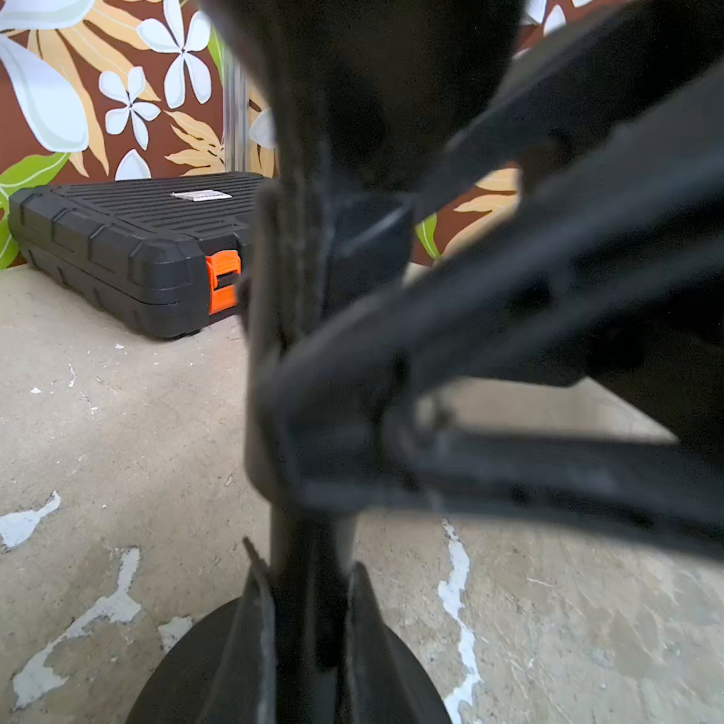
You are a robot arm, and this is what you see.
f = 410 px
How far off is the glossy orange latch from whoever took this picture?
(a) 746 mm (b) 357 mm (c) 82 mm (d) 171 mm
(b)

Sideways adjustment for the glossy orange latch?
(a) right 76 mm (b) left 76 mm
(b)

